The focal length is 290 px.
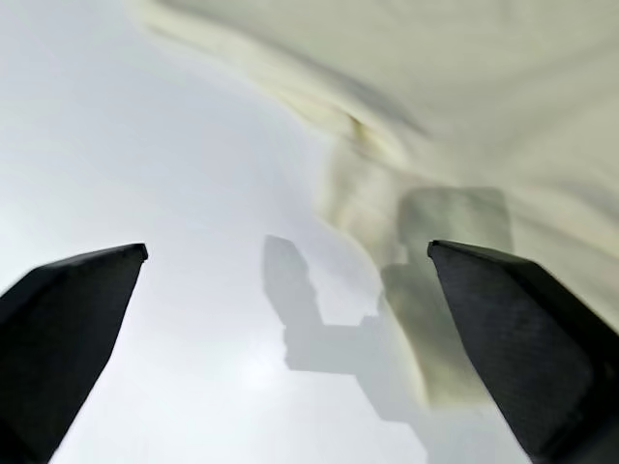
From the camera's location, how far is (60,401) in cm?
6.5

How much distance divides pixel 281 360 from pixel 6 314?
13.0 centimetres

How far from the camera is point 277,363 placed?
16.6cm

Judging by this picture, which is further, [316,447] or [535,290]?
[316,447]

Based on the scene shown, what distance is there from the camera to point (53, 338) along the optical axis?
0.063 meters

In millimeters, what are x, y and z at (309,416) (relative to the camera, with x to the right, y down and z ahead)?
(-2, 90, 156)

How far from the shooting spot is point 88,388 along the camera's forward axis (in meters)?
0.075

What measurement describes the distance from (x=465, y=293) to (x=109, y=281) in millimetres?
100

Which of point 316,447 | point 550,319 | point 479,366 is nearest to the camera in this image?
point 550,319

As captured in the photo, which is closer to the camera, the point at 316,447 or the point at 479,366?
the point at 479,366

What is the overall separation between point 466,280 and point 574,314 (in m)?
0.028

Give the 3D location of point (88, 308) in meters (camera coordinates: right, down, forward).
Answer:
(-0.057, 0.016, 0.074)

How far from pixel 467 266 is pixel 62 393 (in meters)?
0.104

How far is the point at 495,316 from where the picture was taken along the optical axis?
0.226 ft

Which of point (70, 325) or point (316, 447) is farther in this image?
point (316, 447)

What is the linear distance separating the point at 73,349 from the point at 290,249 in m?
0.122

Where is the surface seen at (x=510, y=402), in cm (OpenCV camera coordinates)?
(4.4, 3.5, 6.5)

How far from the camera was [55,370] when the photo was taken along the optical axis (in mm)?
63

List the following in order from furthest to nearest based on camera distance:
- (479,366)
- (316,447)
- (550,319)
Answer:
(316,447), (479,366), (550,319)

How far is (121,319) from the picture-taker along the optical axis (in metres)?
0.090

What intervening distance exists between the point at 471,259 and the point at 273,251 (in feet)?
0.408

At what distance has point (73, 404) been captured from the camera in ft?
0.225

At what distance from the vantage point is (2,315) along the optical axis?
0.054 m
